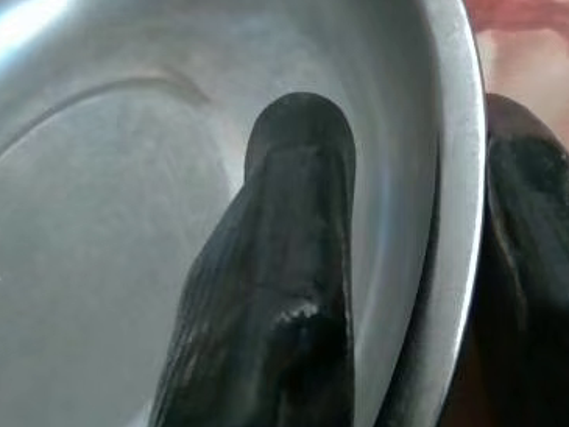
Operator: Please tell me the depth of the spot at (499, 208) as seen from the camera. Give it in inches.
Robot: Looks like 2.6 in.
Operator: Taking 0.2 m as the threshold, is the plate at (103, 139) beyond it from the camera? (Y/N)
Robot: N
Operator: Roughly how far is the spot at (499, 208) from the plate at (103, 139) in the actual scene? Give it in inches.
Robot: 4.6 in
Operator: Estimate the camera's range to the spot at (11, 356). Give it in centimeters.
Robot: 14.3 cm, roughly.
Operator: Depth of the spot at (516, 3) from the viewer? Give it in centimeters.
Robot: It's about 12.2 cm away.
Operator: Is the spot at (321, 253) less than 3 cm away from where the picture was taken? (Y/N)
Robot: N
